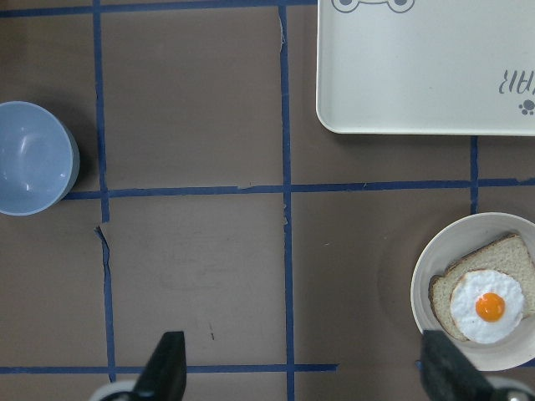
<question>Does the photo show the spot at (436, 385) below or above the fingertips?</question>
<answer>below</answer>
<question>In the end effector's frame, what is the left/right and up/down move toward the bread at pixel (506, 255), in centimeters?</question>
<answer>28.2 to the right, 4.3 down</answer>
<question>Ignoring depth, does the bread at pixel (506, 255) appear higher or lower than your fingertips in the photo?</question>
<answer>higher</answer>
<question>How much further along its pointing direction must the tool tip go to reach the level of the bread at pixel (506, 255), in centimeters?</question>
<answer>31.6</answer>
